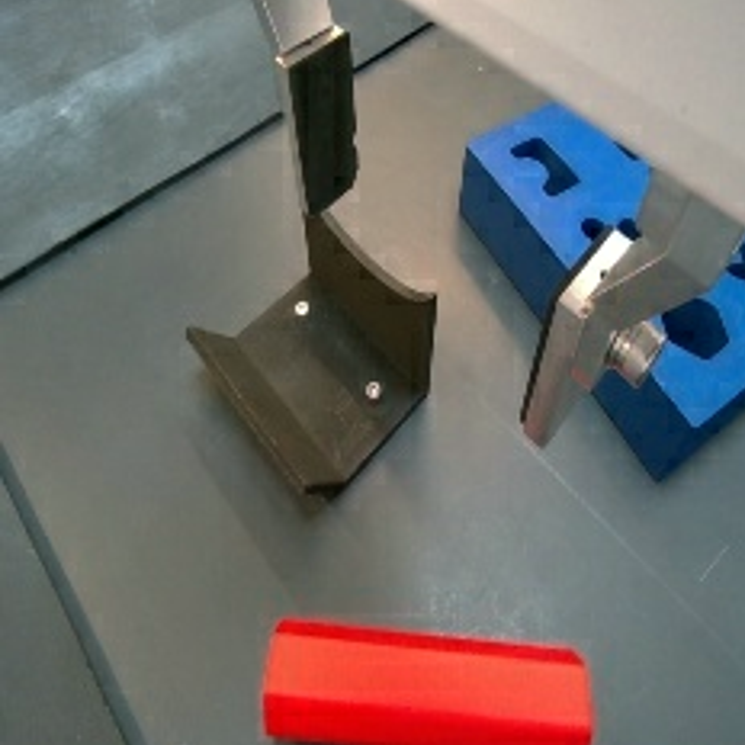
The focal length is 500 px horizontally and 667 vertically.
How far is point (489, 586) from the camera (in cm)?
28.8
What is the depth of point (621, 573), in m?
0.293
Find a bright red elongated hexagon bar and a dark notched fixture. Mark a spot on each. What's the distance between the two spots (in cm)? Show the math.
Bright red elongated hexagon bar: pixel (428, 688), depth ≈ 22.9 cm
Dark notched fixture: pixel (316, 370), depth ≈ 34.4 cm
Difference across the image ≈ 13.2 cm
Depth difference = 34.4 − 22.9 = 11.5 cm
Total distance = √(difference across the image² + depth difference²) = √(13.2² + 11.5²) = 17.5 cm
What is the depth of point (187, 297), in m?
0.380
